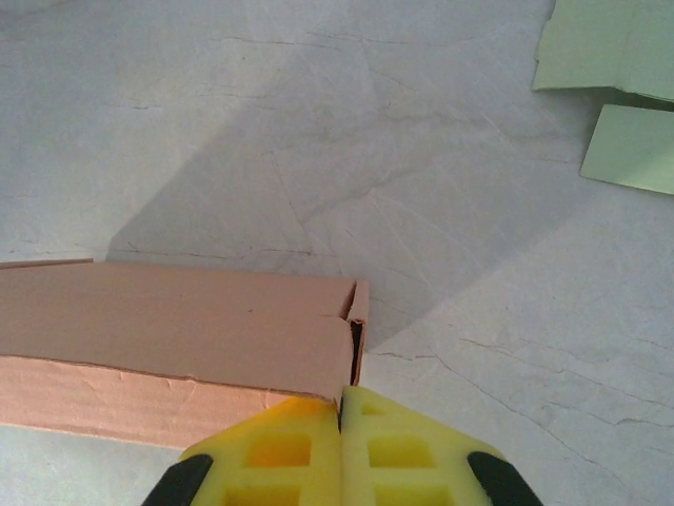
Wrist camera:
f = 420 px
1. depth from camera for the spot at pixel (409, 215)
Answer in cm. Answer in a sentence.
The depth is 21.2 cm.
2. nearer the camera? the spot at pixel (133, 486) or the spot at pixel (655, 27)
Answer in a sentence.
The spot at pixel (655, 27) is the nearer one.
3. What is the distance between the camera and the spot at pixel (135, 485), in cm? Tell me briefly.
Somewhere near 22.1 cm.
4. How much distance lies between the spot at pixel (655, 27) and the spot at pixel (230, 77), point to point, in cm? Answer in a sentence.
I'd say 20.0 cm.
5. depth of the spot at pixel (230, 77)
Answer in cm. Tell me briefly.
About 22.5 cm.
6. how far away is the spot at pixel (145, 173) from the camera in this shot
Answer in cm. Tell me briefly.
Approximately 22.8 cm.
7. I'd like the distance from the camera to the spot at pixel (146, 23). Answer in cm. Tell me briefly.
23.2 cm from the camera.
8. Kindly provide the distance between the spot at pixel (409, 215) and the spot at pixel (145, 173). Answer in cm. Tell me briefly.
Roughly 14.6 cm in a straight line.
